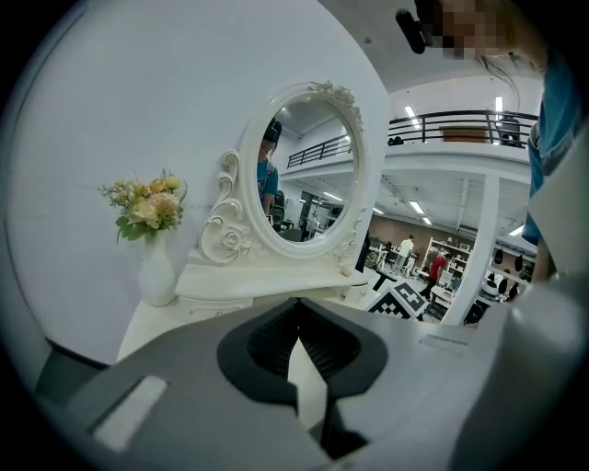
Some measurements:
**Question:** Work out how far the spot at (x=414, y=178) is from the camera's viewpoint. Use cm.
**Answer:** It's roughly 233.0 cm from the lens.

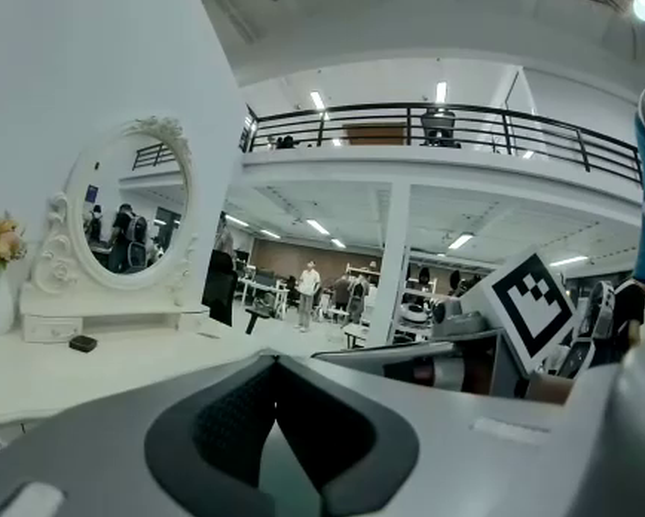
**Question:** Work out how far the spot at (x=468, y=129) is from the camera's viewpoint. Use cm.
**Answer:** It's roughly 261.7 cm from the lens.

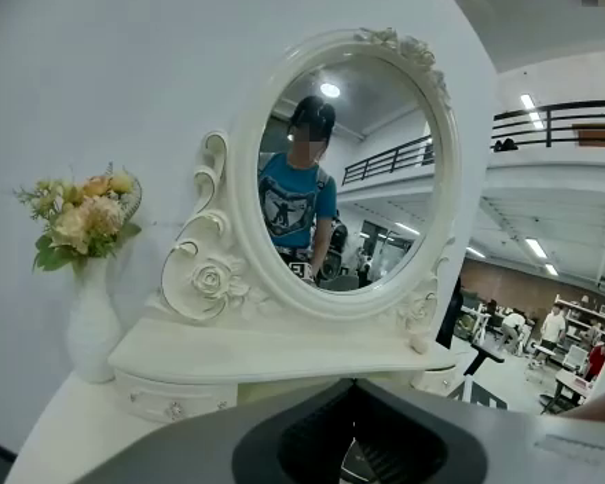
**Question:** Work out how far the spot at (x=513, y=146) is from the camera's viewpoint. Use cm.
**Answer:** It's roughly 187.4 cm from the lens.

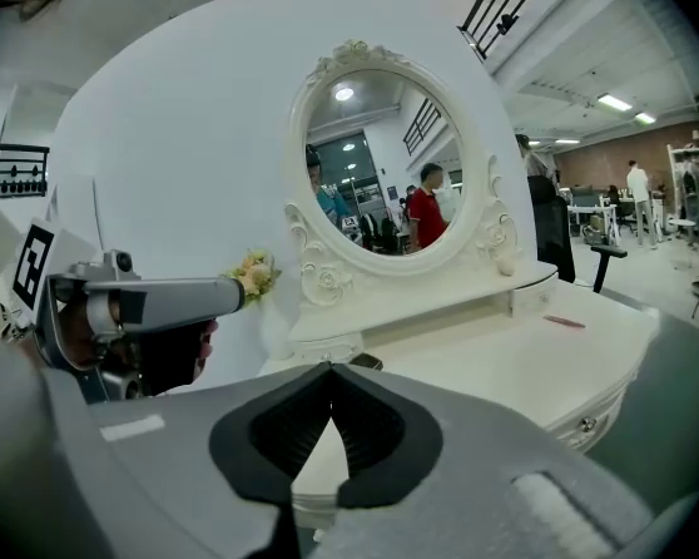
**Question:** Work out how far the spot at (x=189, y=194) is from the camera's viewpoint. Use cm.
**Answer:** It's roughly 48.6 cm from the lens.

